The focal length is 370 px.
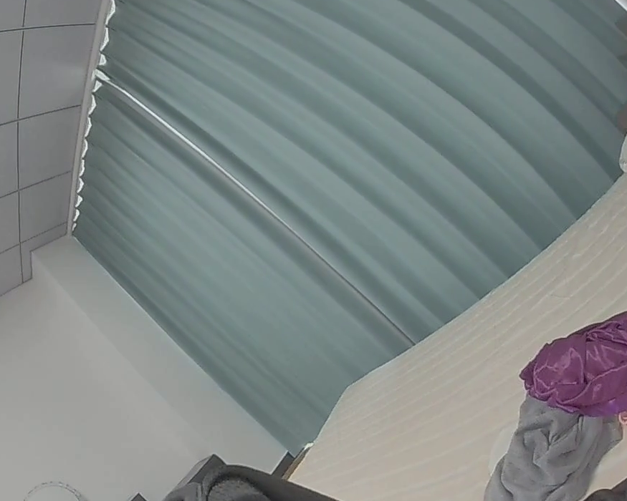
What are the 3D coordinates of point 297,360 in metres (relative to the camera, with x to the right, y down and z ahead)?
(-0.086, 0.721, 2.412)

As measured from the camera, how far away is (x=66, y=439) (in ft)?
7.170

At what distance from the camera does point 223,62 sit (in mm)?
1783

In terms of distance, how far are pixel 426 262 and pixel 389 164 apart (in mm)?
477

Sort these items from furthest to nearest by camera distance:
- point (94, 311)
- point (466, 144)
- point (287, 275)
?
point (94, 311), point (287, 275), point (466, 144)

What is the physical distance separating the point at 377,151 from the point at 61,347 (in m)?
2.857

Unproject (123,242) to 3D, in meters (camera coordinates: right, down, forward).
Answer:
(-1.511, -0.095, 2.733)

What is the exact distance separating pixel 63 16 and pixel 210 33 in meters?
0.921

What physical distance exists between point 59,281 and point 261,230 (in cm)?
198.1

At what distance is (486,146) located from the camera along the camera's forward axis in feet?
4.873

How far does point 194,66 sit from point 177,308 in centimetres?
178.6

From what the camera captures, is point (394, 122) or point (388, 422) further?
point (394, 122)

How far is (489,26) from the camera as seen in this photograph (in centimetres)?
130.6

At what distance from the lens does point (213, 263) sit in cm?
237.8

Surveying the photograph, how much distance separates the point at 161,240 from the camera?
250.7 centimetres

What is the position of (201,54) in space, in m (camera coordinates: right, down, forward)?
(-0.532, -1.057, 1.809)

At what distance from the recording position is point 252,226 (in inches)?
83.68

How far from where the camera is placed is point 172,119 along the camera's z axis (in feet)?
6.739

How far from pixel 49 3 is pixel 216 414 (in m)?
3.089

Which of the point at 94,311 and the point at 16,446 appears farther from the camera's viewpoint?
the point at 94,311

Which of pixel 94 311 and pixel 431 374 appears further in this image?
pixel 94 311

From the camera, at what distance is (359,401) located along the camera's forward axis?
1571mm

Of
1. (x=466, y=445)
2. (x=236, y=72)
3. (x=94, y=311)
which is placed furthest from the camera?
(x=94, y=311)
